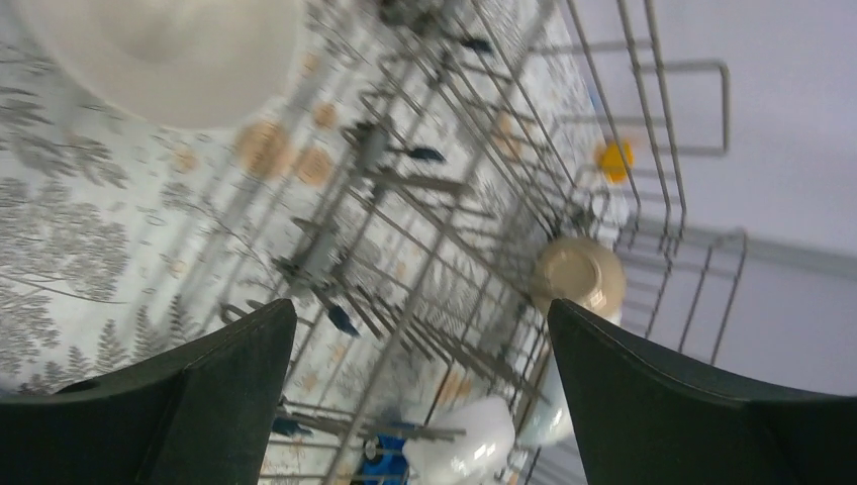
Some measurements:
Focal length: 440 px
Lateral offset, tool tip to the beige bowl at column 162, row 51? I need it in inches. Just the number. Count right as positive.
-5.8
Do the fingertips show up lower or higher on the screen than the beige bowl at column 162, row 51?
lower
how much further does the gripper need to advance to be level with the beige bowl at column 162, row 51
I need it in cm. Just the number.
15.5
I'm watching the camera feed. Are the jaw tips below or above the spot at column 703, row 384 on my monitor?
above
